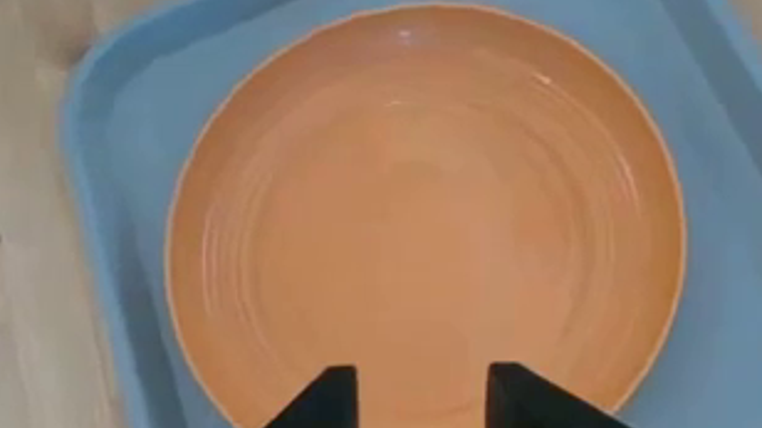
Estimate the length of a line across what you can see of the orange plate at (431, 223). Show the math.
Real span ≈ 24.9 cm
Edge pixels: (202, 380), (645, 109)
Span in the image = √((645 - 202)² + (380 - 109)²) = 519 px
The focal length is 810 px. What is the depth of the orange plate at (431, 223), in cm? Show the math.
Depth = focal length × real span / span in the image = 810 × 24.9 / 519 = 38.9 cm
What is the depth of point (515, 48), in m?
0.413
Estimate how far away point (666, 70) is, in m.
0.418
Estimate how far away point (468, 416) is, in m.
0.377
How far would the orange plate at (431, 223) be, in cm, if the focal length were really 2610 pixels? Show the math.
Depth = focal length × real span / span in the image = 2610 × 24.9 / 519 = 125.2 cm
